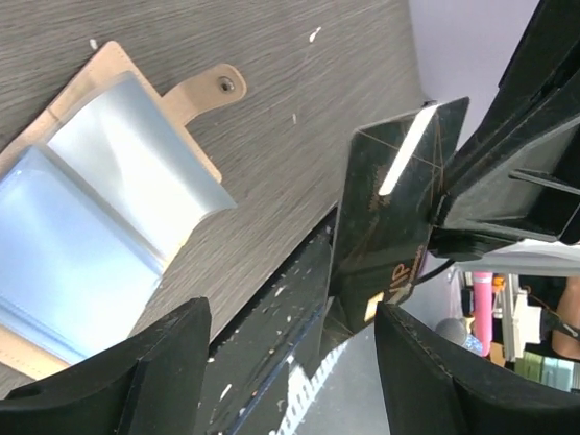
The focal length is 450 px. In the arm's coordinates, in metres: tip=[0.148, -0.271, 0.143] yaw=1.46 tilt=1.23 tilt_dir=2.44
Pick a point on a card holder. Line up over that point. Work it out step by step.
Card holder: pixel (39, 260)
Going straight down, the gripper lands at: (75, 293)
Offset right in the image ≈ -0.018 m
Offset up in the image ≈ 0.015 m
Image right, in the arm's axes = (cos(yaw), sin(yaw)) = (cos(1.46), sin(1.46)) = (0.111, 0.994)
Image up, in the arm's axes = (-sin(yaw), cos(yaw)) = (-0.994, 0.111)
Move = offset right · image right + offset up · image up = -0.018 · (0.111, 0.994) + 0.015 · (-0.994, 0.111) = (-0.017, -0.016) m
Target = tip + move = (0.148, -0.271) + (-0.017, -0.016) = (0.131, -0.287) m
Distance to move = √((-0.017)² + (-0.016)²) = 0.023 m
Lined up before moving (within 0.02 m)? 0.023 ≥ 0.02, so no
